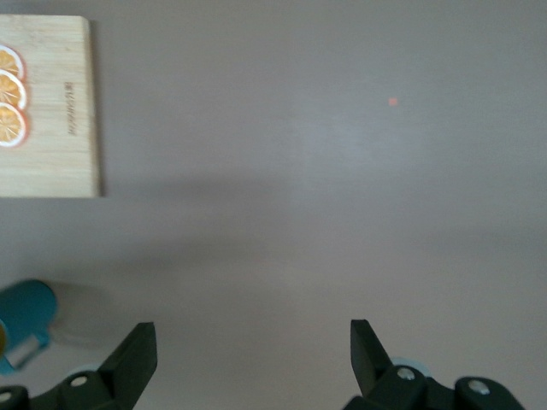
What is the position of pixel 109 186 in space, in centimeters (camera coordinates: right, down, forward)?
(-23.6, -2.8, 46.8)

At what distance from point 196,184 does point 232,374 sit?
297mm

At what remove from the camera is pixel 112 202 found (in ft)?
1.55

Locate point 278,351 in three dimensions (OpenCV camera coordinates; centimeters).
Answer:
(0.4, 22.1, 50.1)

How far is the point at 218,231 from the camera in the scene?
47.7cm

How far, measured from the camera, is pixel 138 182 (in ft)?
1.53

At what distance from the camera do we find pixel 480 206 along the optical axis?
0.47 m

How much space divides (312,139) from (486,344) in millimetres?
409

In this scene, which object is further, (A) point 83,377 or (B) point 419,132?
(B) point 419,132

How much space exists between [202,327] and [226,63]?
382 millimetres

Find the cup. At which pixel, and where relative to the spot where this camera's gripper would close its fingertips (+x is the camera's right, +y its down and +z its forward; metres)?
[23,323], offset (-0.318, 0.093, 0.263)

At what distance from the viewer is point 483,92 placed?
0.45m

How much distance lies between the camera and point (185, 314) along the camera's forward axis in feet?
1.62

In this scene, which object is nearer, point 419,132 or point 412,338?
point 419,132

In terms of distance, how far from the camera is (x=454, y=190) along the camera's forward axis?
0.47m

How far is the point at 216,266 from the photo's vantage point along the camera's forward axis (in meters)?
0.48

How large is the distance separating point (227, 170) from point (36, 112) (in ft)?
0.87

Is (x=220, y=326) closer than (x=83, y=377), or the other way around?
(x=83, y=377)
